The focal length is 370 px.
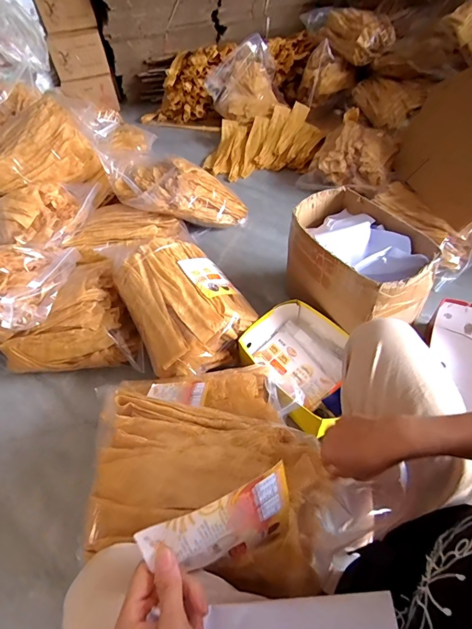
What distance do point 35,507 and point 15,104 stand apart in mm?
1363

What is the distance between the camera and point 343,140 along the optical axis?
55.17 inches

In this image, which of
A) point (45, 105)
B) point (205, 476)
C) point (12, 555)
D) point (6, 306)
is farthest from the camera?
point (45, 105)

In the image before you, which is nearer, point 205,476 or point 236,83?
point 205,476

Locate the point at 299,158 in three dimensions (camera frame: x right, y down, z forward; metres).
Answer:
(0.261, -0.646, 1.515)

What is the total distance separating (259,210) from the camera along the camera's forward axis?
1.425 metres

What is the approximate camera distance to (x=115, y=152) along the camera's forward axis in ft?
4.900

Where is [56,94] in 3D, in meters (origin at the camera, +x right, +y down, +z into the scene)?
(-0.821, -1.006, 1.678)

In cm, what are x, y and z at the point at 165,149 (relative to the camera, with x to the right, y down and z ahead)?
(-33.9, -79.5, 176.3)

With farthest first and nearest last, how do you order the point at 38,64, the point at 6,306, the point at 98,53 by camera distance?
the point at 98,53
the point at 38,64
the point at 6,306

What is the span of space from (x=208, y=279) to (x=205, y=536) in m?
0.664

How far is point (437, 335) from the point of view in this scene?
1017mm

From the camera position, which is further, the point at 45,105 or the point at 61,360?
the point at 45,105

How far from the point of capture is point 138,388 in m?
0.832

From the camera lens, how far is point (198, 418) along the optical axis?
1.992 ft

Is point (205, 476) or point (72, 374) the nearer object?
point (205, 476)

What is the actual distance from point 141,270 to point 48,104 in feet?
2.280

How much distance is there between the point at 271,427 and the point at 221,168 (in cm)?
132.5

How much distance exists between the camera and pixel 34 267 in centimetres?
99.1

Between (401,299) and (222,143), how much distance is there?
1229 mm

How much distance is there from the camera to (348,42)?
161.7 cm

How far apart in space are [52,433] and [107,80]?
1925 mm

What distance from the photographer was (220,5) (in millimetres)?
1914
